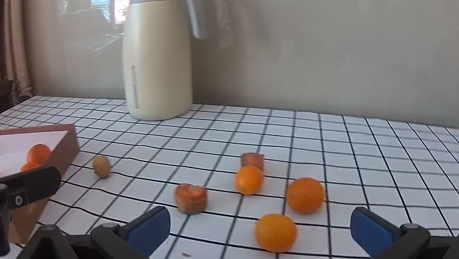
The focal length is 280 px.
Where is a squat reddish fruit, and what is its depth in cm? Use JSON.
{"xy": [191, 198], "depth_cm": 27.5}
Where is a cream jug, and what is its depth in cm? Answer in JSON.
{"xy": [157, 47], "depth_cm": 44.7}
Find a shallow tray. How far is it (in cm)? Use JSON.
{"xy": [68, 146], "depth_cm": 34.4}
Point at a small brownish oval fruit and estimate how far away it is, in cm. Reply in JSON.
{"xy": [101, 166], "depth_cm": 31.9}
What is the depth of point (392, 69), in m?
0.527
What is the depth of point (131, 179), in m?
0.332
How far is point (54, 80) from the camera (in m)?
0.666
